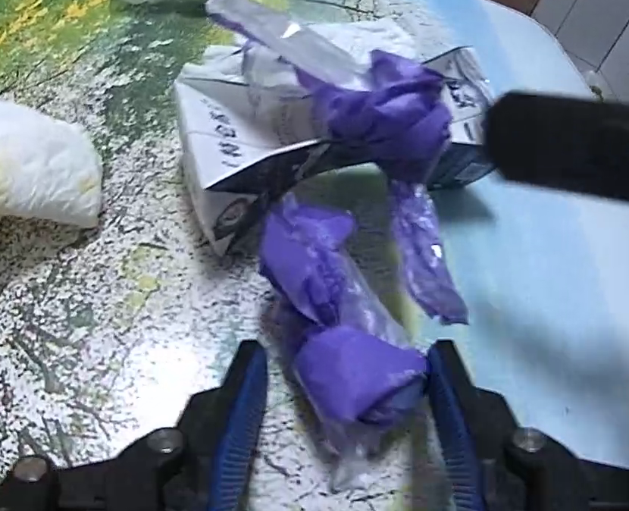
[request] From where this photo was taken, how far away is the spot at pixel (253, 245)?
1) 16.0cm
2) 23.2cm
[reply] 1
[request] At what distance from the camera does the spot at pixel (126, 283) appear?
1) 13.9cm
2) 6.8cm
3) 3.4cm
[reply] 1
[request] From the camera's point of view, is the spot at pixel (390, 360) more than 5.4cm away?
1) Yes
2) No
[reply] 1
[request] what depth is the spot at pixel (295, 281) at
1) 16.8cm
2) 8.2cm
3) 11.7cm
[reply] 3
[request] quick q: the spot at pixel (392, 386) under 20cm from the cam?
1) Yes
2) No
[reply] 1
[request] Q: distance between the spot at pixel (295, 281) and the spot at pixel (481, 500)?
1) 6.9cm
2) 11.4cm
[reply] 1
